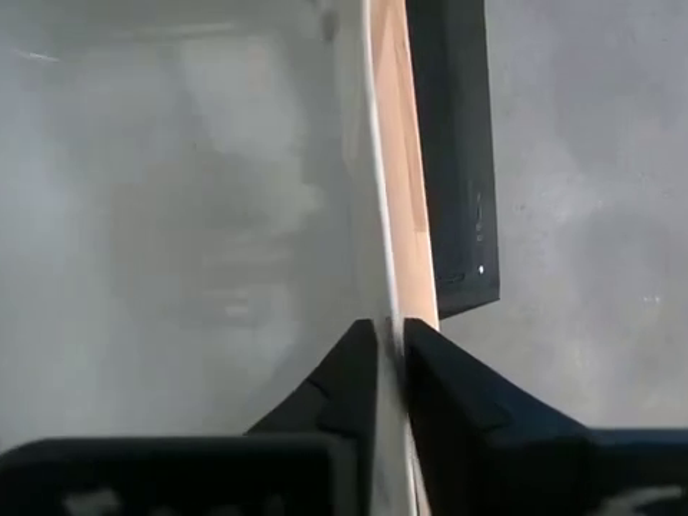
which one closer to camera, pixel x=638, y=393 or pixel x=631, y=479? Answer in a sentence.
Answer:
Of pixel x=638, y=393 and pixel x=631, y=479, the lower depth value goes to pixel x=631, y=479.
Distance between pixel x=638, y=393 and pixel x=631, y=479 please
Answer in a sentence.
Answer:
Taking depth into account, pixel x=638, y=393 and pixel x=631, y=479 are 140.2 cm apart.
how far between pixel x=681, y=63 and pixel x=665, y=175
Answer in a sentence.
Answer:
The distance of pixel x=681, y=63 from pixel x=665, y=175 is about 26.3 cm.
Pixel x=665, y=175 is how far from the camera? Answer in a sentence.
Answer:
Looking through the camera, pixel x=665, y=175 is about 111.8 cm away.
